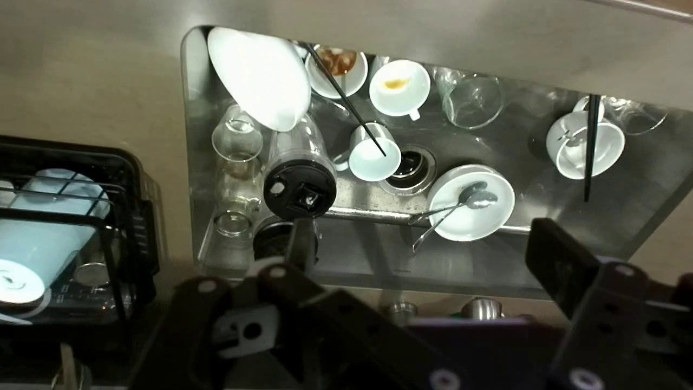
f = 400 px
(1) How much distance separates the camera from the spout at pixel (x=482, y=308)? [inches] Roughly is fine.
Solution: 19 in
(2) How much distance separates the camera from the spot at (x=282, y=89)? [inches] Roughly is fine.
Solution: 22 in
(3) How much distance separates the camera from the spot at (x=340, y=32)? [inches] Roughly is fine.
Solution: 16 in
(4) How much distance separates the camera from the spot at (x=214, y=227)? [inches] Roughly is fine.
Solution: 26 in
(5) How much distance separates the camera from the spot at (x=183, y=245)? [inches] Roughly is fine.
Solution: 23 in
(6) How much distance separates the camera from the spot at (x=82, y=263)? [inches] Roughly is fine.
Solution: 20 in
